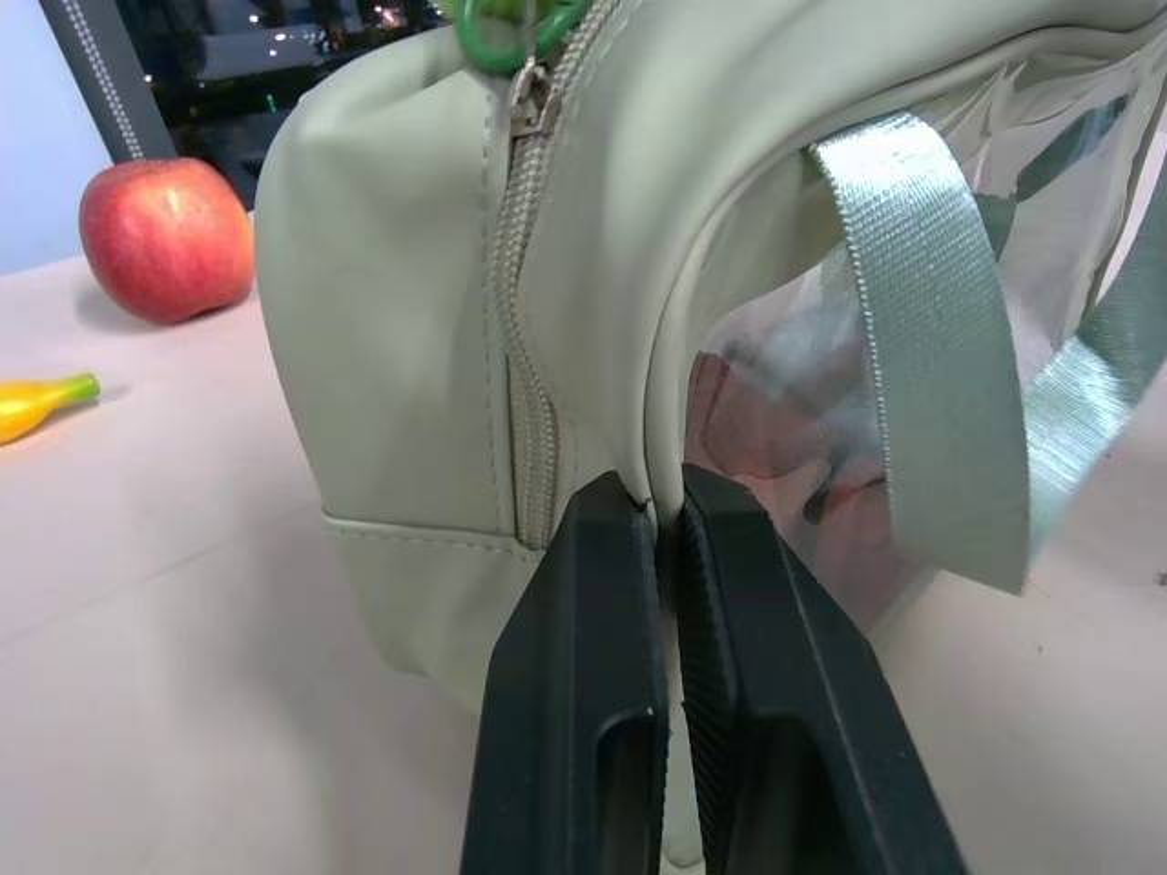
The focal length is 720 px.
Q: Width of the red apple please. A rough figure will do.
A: 83 mm
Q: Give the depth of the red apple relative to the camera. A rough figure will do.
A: 377 mm
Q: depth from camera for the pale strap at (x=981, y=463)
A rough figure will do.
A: 94 mm
